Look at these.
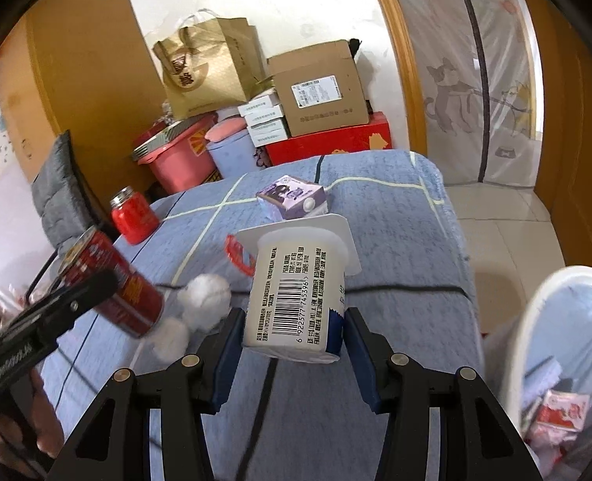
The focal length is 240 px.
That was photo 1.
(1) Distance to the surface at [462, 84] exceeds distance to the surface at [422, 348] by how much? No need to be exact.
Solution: 57 centimeters.
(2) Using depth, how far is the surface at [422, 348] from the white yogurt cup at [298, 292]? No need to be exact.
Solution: 10 centimeters.
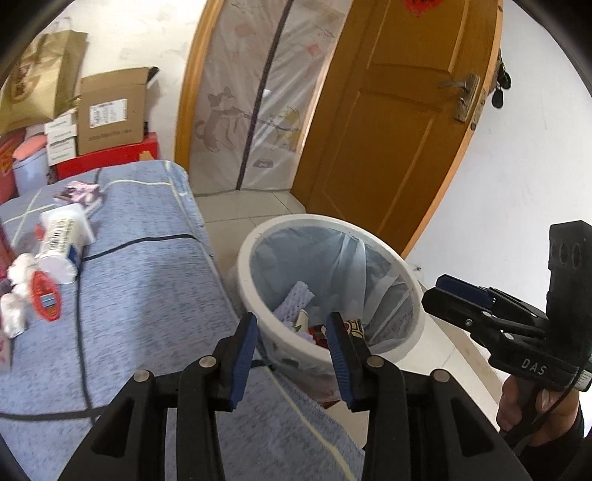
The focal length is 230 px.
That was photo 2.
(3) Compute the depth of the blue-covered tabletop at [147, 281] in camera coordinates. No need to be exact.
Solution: 18 centimeters.
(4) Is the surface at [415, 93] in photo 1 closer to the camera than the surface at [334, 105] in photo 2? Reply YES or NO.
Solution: YES.
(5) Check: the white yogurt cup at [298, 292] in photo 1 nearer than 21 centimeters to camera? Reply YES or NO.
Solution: YES.
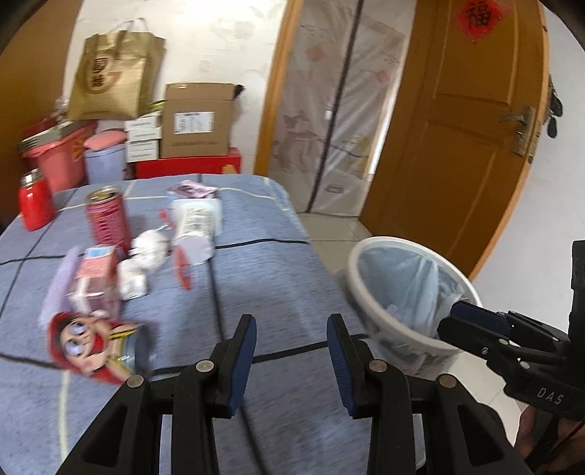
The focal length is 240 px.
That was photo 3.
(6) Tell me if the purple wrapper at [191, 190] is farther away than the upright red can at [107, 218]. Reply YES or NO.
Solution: YES.
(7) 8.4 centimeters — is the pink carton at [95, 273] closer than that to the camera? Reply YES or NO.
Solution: NO.
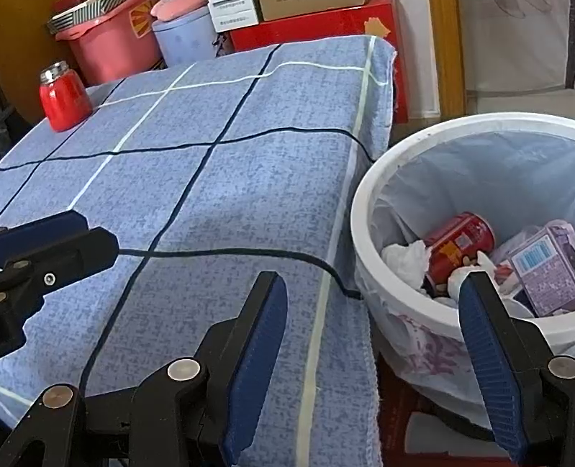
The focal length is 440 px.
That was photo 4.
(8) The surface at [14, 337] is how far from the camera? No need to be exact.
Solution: 13 centimeters.
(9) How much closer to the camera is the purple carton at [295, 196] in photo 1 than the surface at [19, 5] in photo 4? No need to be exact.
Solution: 61 centimeters.
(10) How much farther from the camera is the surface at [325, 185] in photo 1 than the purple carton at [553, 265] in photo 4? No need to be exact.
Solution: 8 centimeters.
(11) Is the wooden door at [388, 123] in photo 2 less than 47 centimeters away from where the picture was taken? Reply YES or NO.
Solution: NO.
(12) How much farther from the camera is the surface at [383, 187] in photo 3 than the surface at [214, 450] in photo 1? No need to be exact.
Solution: 130 centimeters.
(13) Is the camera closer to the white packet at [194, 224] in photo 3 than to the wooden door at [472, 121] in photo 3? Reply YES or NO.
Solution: YES.
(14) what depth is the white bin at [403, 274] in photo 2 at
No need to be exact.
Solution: 31 centimeters.
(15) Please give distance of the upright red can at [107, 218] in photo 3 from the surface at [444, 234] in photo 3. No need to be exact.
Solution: 101 centimeters.
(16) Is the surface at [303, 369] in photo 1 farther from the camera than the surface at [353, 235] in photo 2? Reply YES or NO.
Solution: NO.
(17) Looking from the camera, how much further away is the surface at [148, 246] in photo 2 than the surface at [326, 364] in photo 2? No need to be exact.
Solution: 3 centimeters.
